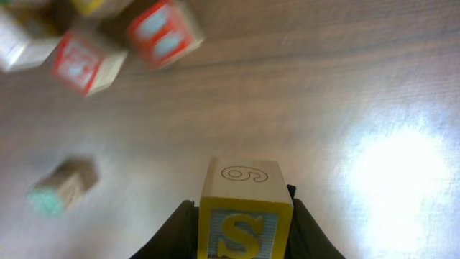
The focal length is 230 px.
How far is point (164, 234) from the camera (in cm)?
6.3
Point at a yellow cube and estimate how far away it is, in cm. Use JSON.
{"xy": [246, 207], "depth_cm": 7.1}
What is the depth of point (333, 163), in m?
0.19
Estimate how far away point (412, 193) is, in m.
0.20
